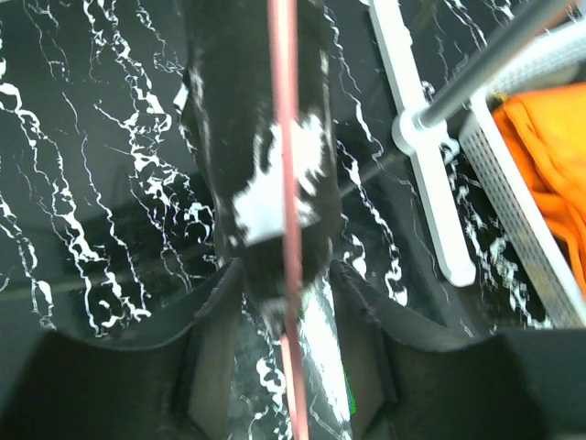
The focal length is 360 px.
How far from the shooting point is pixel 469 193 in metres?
0.44

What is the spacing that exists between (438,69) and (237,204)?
0.40 meters

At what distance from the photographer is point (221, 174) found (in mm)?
177

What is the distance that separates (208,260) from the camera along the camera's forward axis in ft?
1.32

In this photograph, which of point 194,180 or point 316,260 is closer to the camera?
point 316,260

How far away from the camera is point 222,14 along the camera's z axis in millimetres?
169

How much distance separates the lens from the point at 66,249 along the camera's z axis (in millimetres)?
391

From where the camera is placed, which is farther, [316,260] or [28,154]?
[28,154]

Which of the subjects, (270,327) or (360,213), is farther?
(360,213)

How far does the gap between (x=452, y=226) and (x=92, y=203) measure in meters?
0.41

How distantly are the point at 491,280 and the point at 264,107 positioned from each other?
38.5cm

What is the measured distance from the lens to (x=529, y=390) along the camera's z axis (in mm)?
32

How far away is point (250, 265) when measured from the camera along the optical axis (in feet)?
0.56

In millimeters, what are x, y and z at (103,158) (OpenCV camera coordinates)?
(-219, -75, 406)

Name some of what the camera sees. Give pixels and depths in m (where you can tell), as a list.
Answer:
- black trousers (261, 137): 0.165 m
- hanger wire (286, 183)

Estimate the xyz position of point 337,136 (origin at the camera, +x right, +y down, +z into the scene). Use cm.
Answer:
(5.2, -10.6, 43.3)

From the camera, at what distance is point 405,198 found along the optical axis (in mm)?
431

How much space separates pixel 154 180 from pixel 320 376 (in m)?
0.29
